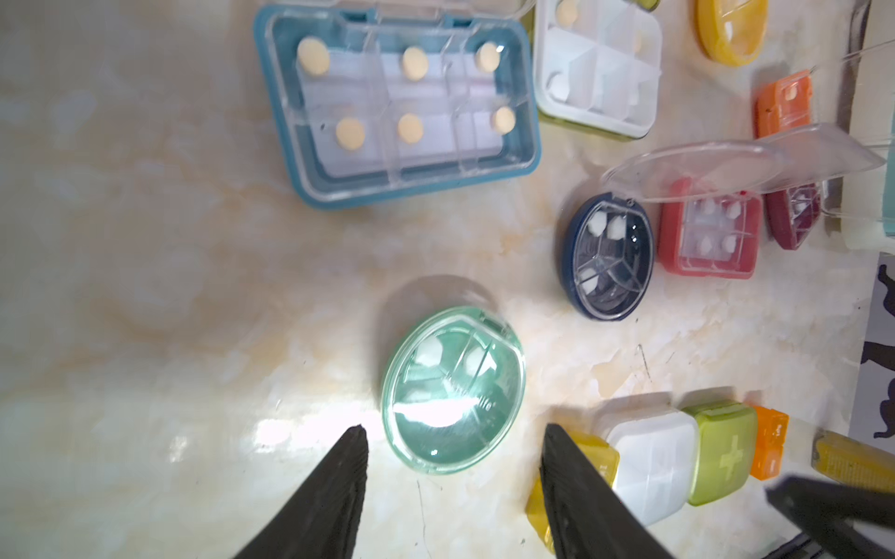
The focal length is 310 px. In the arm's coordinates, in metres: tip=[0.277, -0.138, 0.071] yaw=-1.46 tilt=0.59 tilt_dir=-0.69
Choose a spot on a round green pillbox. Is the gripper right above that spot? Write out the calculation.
Round green pillbox: pixel (453, 390)
Going straight down, the gripper lands at: (403, 388)
Gap right in the image ≈ 0.026 m
Gap up in the image ≈ -0.006 m
Image right, in the arm's axes = (cos(yaw), sin(yaw)) = (cos(-1.46), sin(-1.46)) = (0.111, -0.994)
Image up, in the arm's axes = (-sin(yaw), cos(yaw)) = (0.994, 0.111)
Move = gap right * image right + gap up * image up = 0.026 * (0.111, -0.994) + (-0.006) * (0.994, 0.111) = (-0.003, -0.027) m
New position = tip + move = (0.277, -0.138) + (-0.003, -0.027) = (0.274, -0.165) m
Distance to move = sqrt((-0.003)^2 + (-0.027)^2) = 0.027 m
Lined up (within 0.02 m)? 0.027 >= 0.02, so no
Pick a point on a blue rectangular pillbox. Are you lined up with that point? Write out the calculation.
Blue rectangular pillbox: pixel (398, 101)
Going straight down, the gripper lands at: (403, 388)
Gap right in the image ≈ 0.000 m
Gap up in the image ≈ 0.115 m
Image right, in the arm's axes = (cos(yaw), sin(yaw)) = (cos(-1.46), sin(-1.46)) = (0.111, -0.994)
Image up, in the arm's axes = (-sin(yaw), cos(yaw)) = (0.994, 0.111)
Move = gap right * image right + gap up * image up = 0.000 * (0.111, -0.994) + 0.115 * (0.994, 0.111) = (0.114, 0.013) m
New position = tip + move = (0.277, -0.138) + (0.114, 0.013) = (0.391, -0.125) m
Distance to move = sqrt(0.114^2 + 0.013^2) = 0.115 m
Lined up (within 0.02 m)? 0.115 >= 0.02, so no
